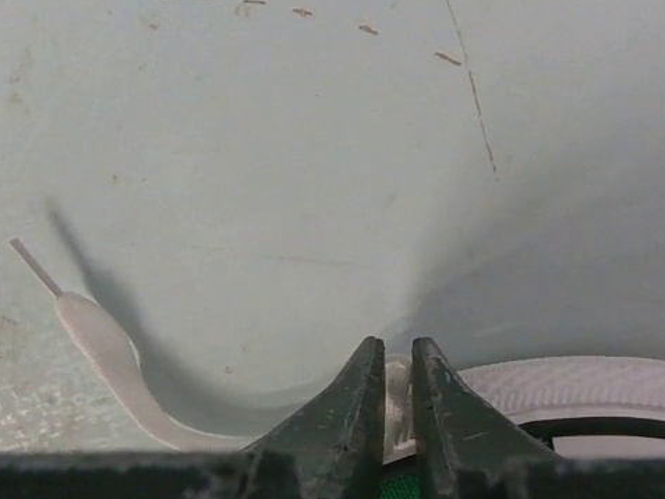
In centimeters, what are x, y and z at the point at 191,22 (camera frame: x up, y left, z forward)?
(5.2, 3.2, 14.5)

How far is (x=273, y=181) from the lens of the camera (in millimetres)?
152

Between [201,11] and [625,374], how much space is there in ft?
0.426

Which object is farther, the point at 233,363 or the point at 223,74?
the point at 233,363

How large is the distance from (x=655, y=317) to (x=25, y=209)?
0.166 metres

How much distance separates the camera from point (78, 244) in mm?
166

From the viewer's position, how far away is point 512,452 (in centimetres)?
7.5

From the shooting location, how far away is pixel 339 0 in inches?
5.43

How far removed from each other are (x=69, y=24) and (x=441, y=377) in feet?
0.389

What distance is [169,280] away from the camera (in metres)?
0.165

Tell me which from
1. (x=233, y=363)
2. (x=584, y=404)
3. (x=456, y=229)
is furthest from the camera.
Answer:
(x=233, y=363)

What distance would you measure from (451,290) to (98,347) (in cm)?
9.9

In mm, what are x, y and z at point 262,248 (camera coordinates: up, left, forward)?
(0, 17, 158)

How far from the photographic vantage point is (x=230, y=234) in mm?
158

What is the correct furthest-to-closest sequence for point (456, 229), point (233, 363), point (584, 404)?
point (233, 363)
point (456, 229)
point (584, 404)

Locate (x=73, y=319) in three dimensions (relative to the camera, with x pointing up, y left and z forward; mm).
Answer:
(-20, 71, 172)

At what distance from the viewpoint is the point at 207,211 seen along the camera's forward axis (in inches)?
6.20

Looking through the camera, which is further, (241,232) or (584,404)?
(241,232)

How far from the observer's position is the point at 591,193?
0.140 m

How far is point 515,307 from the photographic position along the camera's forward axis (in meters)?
0.151

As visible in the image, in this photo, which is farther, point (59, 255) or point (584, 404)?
point (59, 255)
